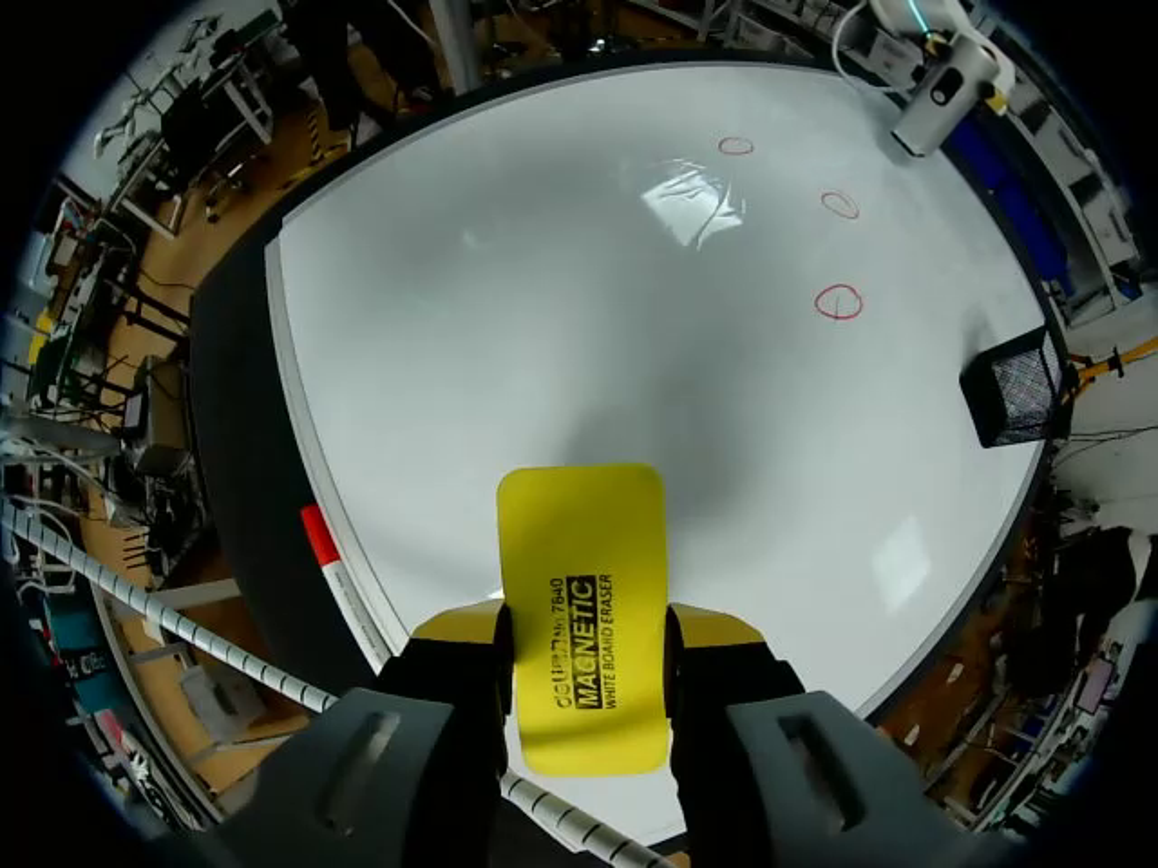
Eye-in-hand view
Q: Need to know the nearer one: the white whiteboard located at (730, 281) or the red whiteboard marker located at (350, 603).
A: the red whiteboard marker
